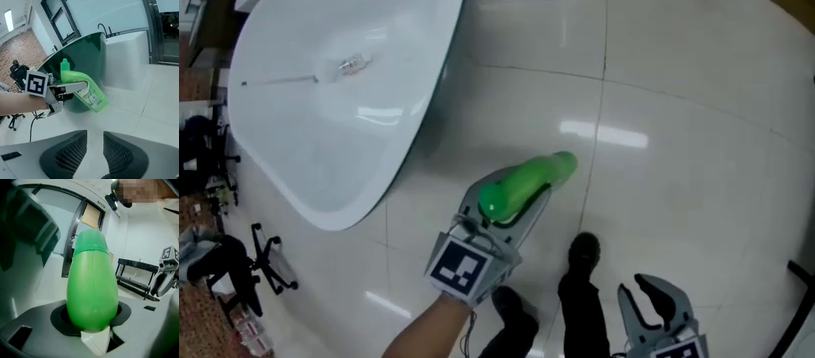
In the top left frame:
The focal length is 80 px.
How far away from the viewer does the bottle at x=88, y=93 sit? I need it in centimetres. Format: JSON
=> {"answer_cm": 28}
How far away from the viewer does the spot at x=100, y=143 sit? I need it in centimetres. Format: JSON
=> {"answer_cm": 55}
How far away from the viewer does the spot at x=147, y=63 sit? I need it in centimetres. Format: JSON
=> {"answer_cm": 99}
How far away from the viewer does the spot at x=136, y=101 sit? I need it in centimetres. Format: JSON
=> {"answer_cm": 69}
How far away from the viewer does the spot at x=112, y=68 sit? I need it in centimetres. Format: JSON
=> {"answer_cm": 79}
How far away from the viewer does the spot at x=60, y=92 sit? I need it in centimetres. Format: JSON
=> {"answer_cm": 26}
